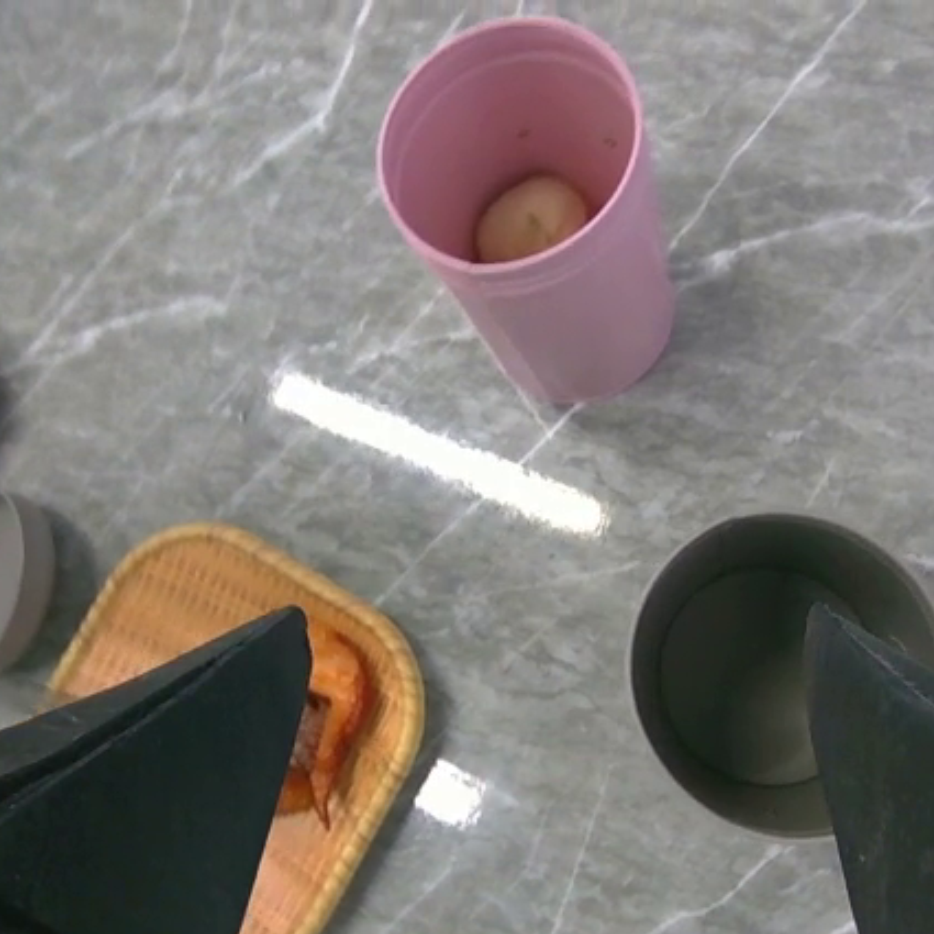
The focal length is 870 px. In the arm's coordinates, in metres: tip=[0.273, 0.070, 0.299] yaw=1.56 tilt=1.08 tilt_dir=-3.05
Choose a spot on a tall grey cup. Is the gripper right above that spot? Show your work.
Tall grey cup: pixel (787, 671)
Spot straight below the gripper: (650, 664)
Gap right in the image ≈ 0.052 m
Gap up in the image ≈ 0.001 m
Image right, in the arm's axes = (cos(yaw), sin(yaw)) = (cos(1.56), sin(1.56)) = (0.011, 1.000)
Image up, in the arm's axes = (-sin(yaw), cos(yaw)) = (-1.000, 0.011)
Move = gap right · image right + gap up · image up = 0.052 · (0.011, 1.000) + 0.001 · (-1.000, 0.011) = (0.000, 0.052) m
New position = tip + move = (0.273, 0.070) + (0.000, 0.052) = (0.273, 0.122) m
Length of the move = √(0.000² + 0.052²) = 0.052 m
Lined up (within 0.02 m)? 0.052 ≥ 0.02, so no
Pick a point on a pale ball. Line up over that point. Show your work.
Pale ball: pixel (532, 216)
Spot straight below the gripper: (650, 664)
Gap right in the image ≈ -0.063 m
Gap up in the image ≈ 0.217 m
Image right, in the arm's axes = (cos(yaw), sin(yaw)) = (cos(1.56), sin(1.56)) = (0.011, 1.000)
Image up, in the arm's axes = (-sin(yaw), cos(yaw)) = (-1.000, 0.011)
Move = gap right · image right + gap up · image up = -0.063 · (0.011, 1.000) + 0.217 · (-1.000, 0.011) = (-0.218, -0.061) m
New position = tip + move = (0.273, 0.070) + (-0.218, -0.061) = (0.055, 0.009) m
Length of the move = √((-0.218)² + (-0.061)²) = 0.226 m
Lined up before moving (within 0.02 m)? 0.226 ≥ 0.02, so no
